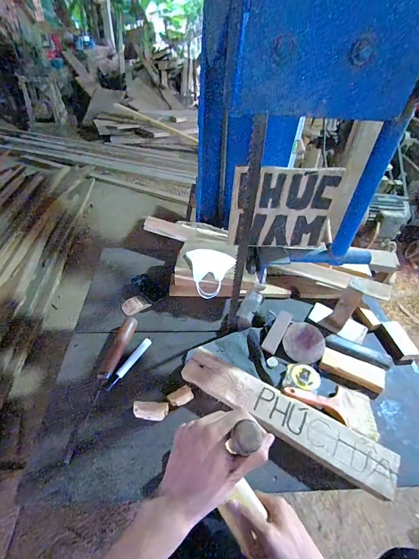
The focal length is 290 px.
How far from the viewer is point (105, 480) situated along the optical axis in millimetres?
465

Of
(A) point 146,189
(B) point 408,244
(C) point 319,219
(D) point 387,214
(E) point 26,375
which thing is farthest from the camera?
(A) point 146,189

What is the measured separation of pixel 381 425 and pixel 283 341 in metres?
0.237

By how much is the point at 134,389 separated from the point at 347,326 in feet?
1.734

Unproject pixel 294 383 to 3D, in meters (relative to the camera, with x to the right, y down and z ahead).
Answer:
(0.169, 0.209, 0.581)

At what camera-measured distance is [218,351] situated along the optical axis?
65.3 cm

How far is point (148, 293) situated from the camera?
74.7 centimetres

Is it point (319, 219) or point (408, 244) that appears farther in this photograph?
point (408, 244)

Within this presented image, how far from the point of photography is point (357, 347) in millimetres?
656

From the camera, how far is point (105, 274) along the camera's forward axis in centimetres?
80.3

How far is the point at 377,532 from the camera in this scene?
1018 mm

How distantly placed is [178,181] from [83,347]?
2.144 meters

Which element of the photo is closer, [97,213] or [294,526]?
[294,526]

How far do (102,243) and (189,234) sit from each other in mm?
1365

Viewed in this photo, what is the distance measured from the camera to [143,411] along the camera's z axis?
1.779ft

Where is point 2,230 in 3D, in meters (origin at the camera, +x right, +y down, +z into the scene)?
(-1.029, -0.243, 1.447)

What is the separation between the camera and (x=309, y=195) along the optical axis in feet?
1.604

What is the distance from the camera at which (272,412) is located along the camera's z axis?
53.0 cm

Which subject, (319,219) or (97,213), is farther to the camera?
(97,213)

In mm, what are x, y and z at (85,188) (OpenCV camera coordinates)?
(-914, -672, 2147)

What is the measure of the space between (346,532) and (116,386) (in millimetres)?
1036

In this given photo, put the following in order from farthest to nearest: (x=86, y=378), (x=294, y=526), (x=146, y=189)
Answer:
(x=146, y=189), (x=86, y=378), (x=294, y=526)

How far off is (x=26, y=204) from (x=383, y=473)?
1.902 metres
